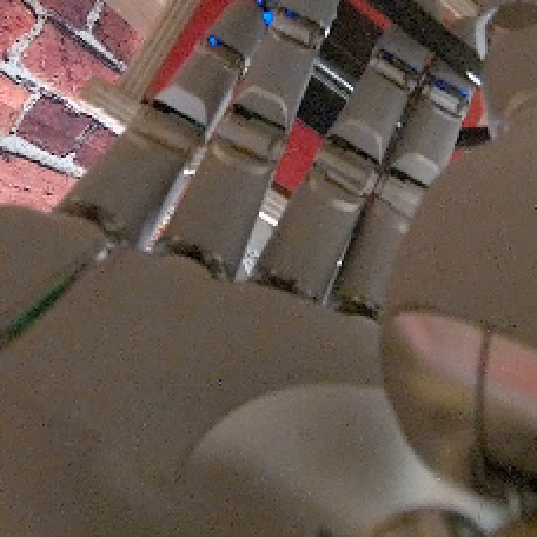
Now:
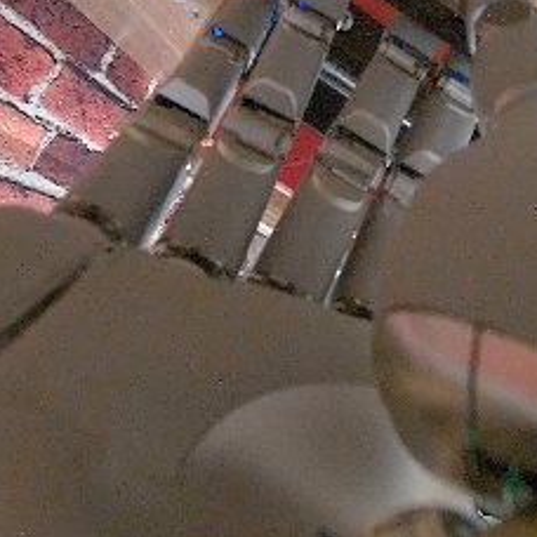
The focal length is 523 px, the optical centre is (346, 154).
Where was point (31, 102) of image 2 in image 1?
[11, 61]
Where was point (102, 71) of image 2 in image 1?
[88, 29]
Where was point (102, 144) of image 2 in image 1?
[90, 109]
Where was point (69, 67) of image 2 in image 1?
[52, 23]
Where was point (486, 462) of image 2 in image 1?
on the gripper
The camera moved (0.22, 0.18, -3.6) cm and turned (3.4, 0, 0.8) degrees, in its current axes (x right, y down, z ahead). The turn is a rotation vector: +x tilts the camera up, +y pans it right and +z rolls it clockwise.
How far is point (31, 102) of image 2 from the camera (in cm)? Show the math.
Same point in image 1: (11, 61)
Lens distortion: small, but non-square pixels can throw off triangulation
Estimated depth ≈ 59.4 cm
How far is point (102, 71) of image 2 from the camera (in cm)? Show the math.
Same point in image 1: (88, 29)
Lens distortion: small, but non-square pixels can throw off triangulation
Estimated depth ≈ 66.1 cm
